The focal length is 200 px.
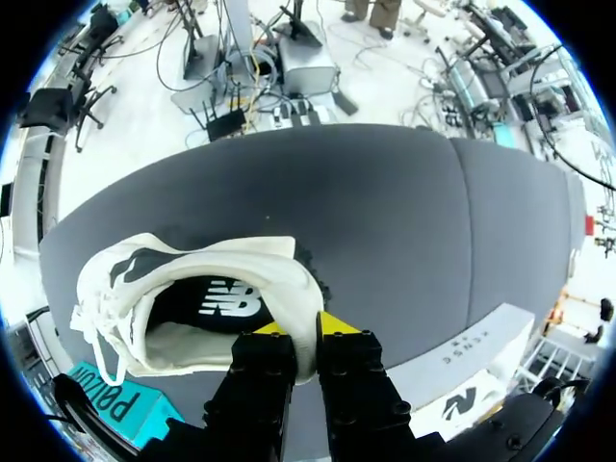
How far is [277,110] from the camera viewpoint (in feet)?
2.679

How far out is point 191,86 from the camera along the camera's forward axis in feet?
1.924

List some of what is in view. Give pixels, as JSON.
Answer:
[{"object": "shoe", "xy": [183, 350]}]

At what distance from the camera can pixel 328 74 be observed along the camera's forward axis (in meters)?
0.699

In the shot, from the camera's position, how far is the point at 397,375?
0.794 ft

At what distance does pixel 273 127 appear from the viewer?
2.752 ft

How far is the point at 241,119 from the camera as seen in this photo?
2.696 feet

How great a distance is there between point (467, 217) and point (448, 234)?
5.8 centimetres

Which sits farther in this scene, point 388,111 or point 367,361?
point 388,111

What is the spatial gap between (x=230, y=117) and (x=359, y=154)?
86.5cm

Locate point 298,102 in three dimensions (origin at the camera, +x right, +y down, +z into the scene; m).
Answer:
(-0.045, -0.631, 0.811)

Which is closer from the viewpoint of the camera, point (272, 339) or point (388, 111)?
point (272, 339)

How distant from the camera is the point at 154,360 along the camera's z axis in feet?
0.331

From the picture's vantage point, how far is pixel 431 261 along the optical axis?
25.8 cm

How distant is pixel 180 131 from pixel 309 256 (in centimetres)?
115.6

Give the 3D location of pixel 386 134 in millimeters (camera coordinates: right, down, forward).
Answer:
(109, -142, 244)

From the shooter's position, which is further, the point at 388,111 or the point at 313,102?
the point at 388,111

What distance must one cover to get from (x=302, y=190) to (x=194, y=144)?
36.33 inches
